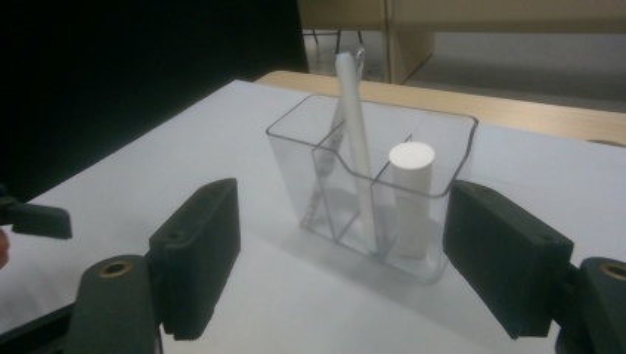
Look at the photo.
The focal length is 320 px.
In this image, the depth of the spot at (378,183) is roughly 189 mm.
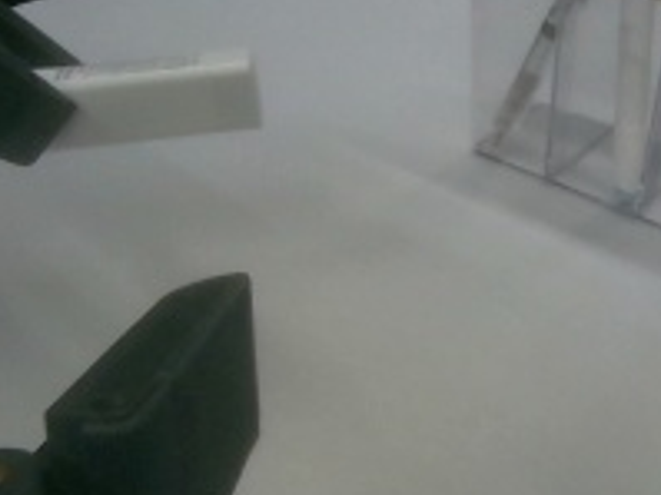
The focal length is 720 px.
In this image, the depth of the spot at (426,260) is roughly 268 mm.
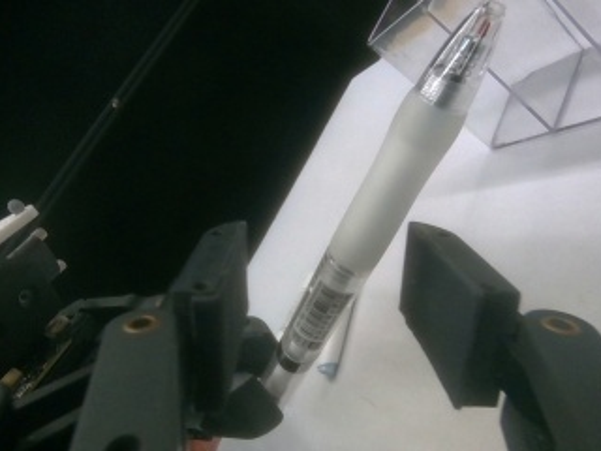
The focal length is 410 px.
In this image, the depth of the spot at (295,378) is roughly 119 mm.
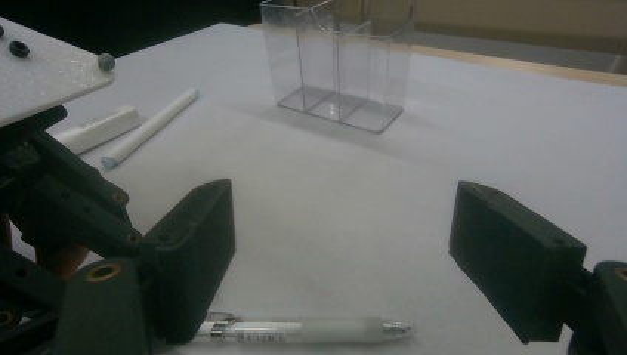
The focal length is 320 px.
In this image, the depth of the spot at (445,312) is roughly 164 mm.
